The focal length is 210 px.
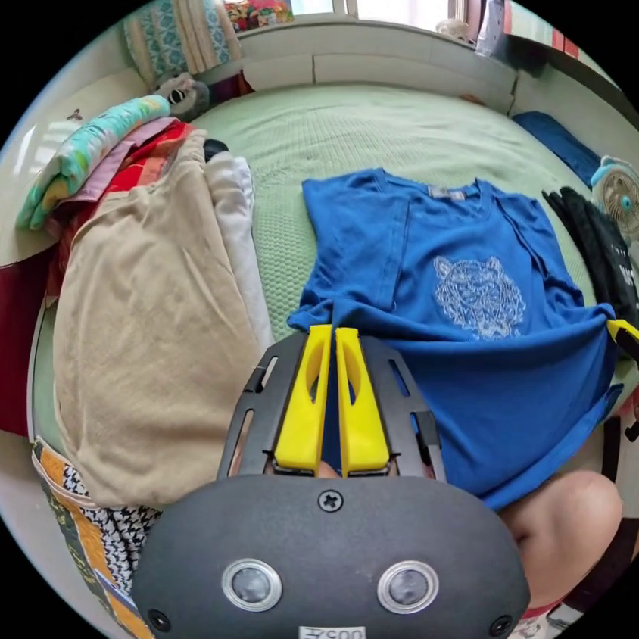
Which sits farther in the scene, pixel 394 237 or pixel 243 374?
pixel 394 237

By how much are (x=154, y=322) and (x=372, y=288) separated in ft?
0.71

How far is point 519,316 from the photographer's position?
199 millimetres

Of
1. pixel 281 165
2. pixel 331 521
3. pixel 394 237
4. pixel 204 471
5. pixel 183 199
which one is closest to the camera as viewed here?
pixel 331 521

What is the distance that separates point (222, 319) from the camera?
158 millimetres

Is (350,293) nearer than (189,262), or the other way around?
(189,262)

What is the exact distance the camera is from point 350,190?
0.28 metres

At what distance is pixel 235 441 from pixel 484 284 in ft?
0.99

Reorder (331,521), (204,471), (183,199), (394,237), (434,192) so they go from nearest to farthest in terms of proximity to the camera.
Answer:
(331,521) → (204,471) → (183,199) → (394,237) → (434,192)

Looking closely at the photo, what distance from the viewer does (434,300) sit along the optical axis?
219 millimetres

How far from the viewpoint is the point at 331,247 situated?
24.1 cm

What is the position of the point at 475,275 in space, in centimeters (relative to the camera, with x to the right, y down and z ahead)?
(19.8, -6.1, 22.5)

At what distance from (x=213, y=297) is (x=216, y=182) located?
0.12 meters

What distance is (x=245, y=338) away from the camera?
6.34 inches

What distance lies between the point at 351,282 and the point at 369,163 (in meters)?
0.27

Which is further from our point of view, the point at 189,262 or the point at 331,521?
the point at 189,262

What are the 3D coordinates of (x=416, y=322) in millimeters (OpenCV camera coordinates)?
(101, 1, 206)

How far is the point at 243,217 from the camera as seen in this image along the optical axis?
184 millimetres

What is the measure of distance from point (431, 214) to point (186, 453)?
0.41 meters

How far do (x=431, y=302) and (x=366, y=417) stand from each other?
0.19 meters

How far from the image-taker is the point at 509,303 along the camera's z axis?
0.21m

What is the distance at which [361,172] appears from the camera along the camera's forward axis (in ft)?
0.95

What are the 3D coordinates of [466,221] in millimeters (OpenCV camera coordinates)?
(223, -158, 261)
